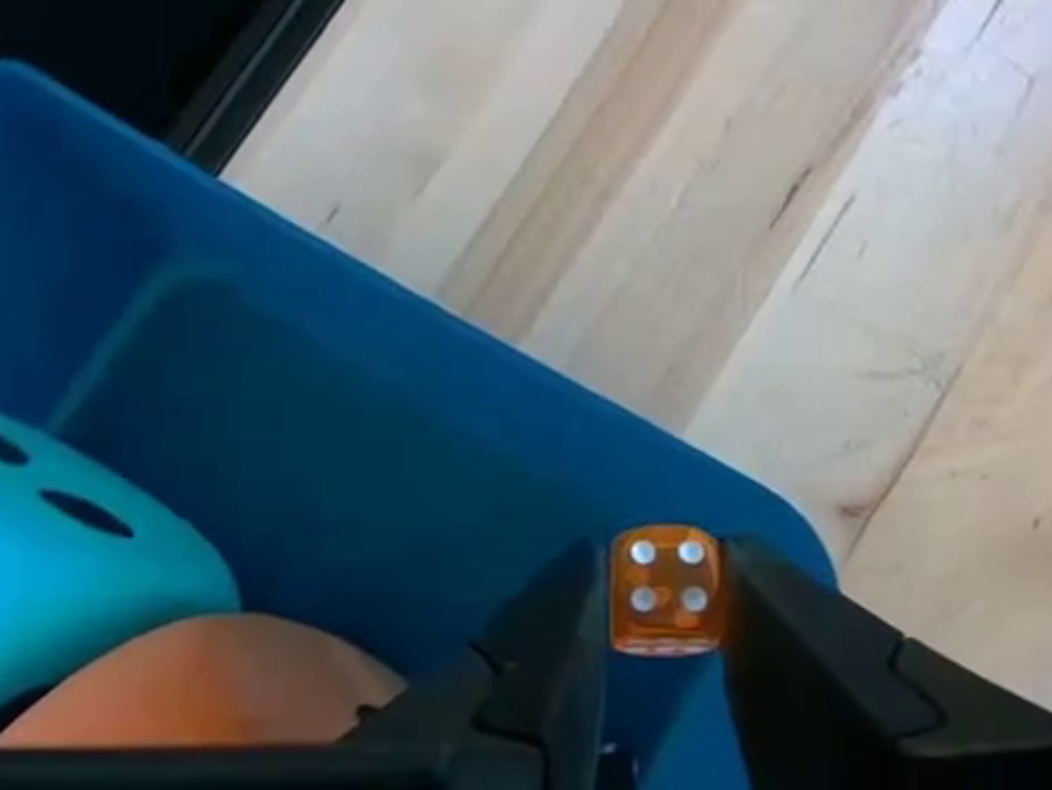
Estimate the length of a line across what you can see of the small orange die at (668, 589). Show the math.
Physical size ≈ 1.6 cm
Endpoints: (668, 526), (668, 656)
Apparent size = 656 - 526 = 130 px
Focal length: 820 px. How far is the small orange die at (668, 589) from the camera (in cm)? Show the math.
Distance = focal length × physical size / apparent size = 820 × 1.6 / 130 = 10.1 cm
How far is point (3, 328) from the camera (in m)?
0.179
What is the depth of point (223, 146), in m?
0.216
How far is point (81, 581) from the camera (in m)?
0.130
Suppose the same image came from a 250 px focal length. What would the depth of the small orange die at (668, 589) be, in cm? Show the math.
Distance = focal length × physical size / apparent size = 250 × 1.6 / 130 = 3.1 cm
